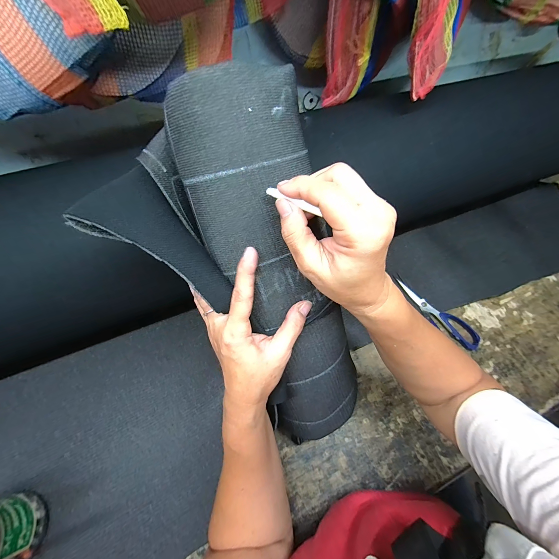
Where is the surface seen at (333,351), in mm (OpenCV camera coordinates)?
(60, 81, 273)

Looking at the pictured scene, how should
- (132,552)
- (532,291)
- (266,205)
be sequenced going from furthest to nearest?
(532,291) > (132,552) > (266,205)

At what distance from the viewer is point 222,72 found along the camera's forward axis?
0.503ft

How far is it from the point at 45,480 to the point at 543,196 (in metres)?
1.121

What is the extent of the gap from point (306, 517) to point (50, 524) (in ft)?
1.081

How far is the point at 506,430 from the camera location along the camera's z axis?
20.9 cm

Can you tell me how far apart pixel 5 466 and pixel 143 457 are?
18.0 cm

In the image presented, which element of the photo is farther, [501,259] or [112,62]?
[501,259]

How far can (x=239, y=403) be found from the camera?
21.6cm

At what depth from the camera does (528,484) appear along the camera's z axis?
18.5 cm

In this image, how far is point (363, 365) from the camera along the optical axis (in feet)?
1.404

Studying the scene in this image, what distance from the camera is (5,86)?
21.0 centimetres

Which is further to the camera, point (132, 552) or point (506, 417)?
point (132, 552)

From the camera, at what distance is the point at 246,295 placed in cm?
19.7

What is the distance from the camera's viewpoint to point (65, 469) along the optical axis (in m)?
0.338

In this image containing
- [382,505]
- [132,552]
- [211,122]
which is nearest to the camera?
[211,122]

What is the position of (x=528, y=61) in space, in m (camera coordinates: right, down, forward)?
(0.601, -0.525, 0.589)

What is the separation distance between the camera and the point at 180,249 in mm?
189

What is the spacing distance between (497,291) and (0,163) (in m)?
0.889

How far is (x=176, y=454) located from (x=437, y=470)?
1.261 feet

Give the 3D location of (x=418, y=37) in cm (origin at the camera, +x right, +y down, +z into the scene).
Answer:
(16.9, -29.3, 29.7)

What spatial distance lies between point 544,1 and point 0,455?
1.066 m

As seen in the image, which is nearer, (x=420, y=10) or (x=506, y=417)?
(x=506, y=417)
